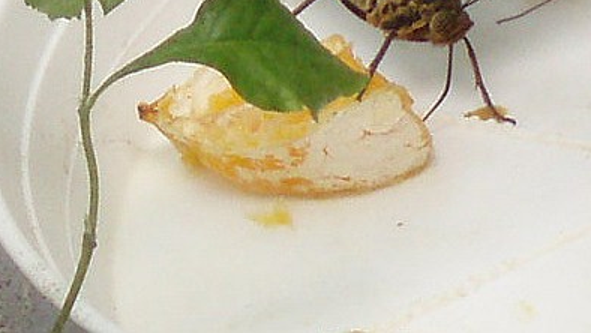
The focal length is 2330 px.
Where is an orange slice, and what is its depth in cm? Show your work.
Pixel: (294, 135)
Opposite edges: (141, 117), (429, 144)
Size in the image = √((429 - 141)² + (144 - 117)²) = 289 px
True size ≈ 6.0 cm
Distance from the camera = focal length · true size / size in the image = 2330 · 6.0 / 289 = 48.4 cm
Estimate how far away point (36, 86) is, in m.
0.475
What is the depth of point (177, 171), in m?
0.497
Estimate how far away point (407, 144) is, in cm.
49.0
